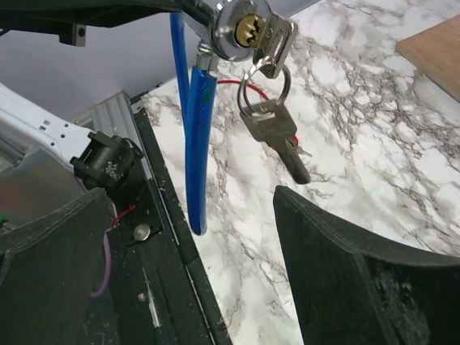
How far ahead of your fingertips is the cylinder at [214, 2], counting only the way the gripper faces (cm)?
About 2.7 cm.

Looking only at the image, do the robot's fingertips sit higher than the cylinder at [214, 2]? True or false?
False.

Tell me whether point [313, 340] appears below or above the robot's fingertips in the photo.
Below.

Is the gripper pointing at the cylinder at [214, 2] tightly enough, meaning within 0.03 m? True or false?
false

